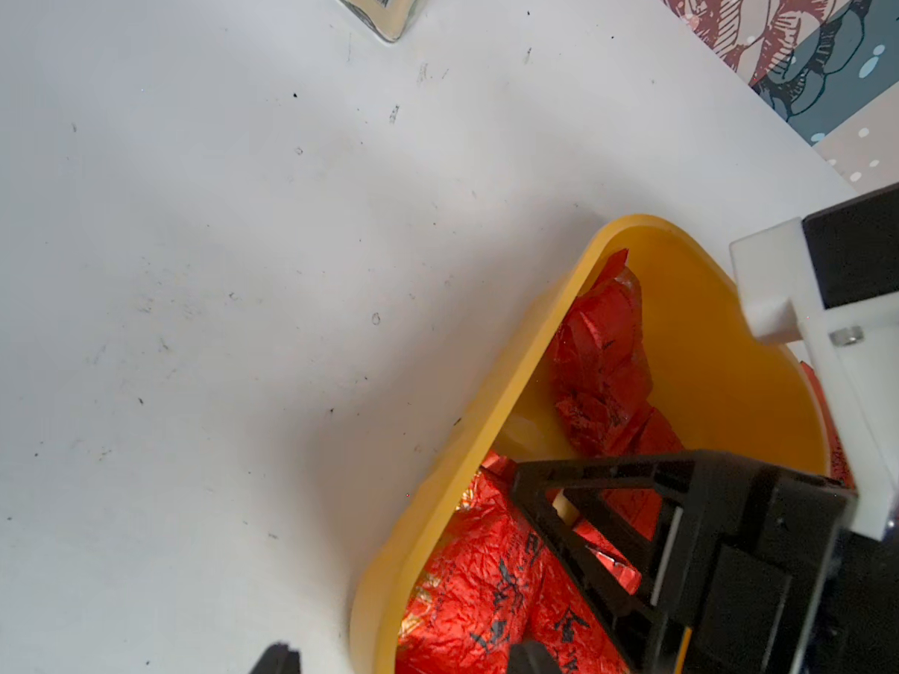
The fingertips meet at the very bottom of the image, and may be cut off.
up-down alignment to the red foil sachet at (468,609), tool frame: 7.0 centimetres down
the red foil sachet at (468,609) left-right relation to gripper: right
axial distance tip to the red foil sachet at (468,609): 6.9 centimetres
